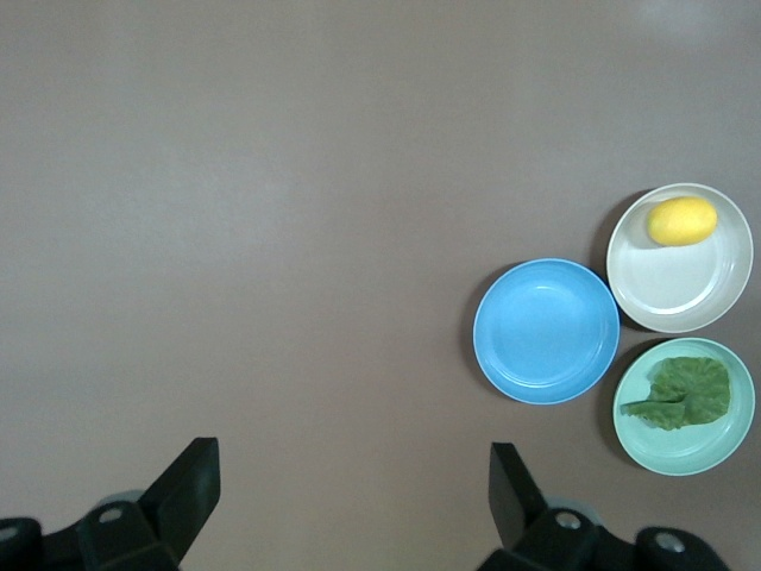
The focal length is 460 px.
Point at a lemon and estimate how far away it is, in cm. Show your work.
Pixel: (683, 220)
Endpoints: (682, 196), (682, 245)
Size in the image = 245 − 196 = 49 px
Actual size ≈ 6.0 cm
Distance = focal length × actual size ÷ size in the image = 460 × 6.0 ÷ 49 = 56.3 cm
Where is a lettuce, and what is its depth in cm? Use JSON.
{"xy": [685, 393], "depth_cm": 61.2}
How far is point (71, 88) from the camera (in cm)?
58.3
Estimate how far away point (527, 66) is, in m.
0.593
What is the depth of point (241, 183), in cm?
60.1
